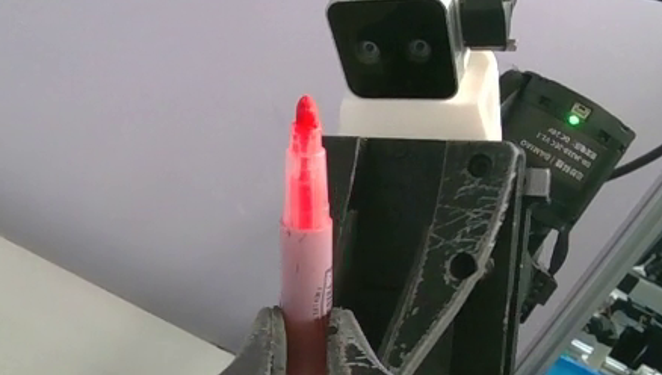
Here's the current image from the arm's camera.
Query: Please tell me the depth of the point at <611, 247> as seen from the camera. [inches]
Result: 31.3 in
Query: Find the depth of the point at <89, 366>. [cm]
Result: 69.8 cm
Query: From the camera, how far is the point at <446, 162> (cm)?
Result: 20.3 cm
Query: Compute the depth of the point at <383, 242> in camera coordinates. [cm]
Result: 21.3 cm
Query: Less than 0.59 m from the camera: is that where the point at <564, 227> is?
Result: yes
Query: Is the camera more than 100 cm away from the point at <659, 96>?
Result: no
